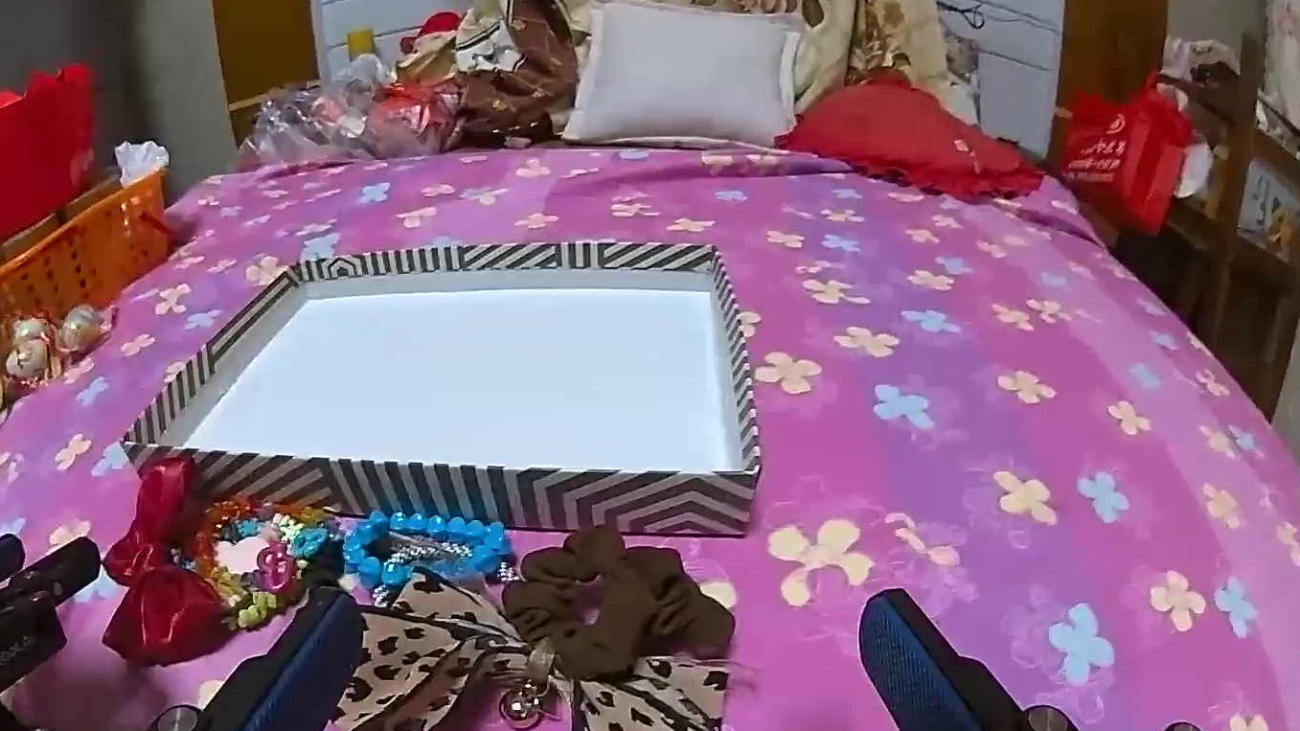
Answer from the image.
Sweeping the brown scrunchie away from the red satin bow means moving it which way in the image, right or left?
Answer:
right
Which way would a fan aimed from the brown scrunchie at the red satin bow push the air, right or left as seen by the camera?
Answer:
left
